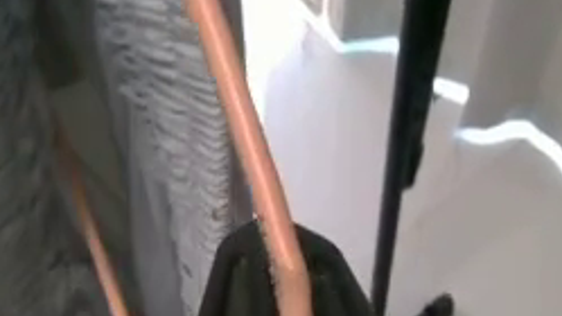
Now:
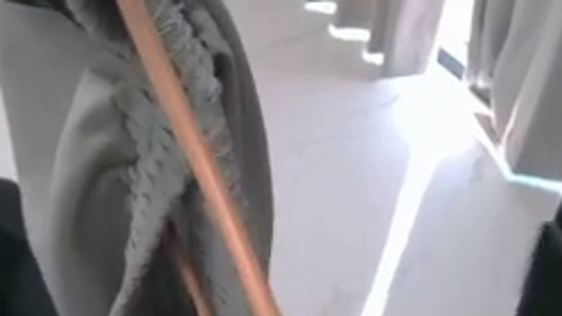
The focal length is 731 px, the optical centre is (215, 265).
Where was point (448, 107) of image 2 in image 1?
out of view
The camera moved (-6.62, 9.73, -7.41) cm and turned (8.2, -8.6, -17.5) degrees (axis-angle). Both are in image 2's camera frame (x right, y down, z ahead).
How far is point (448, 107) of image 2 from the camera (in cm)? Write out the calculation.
In image 1: out of view, so can't triangulate
Depth ~ 201.5 cm
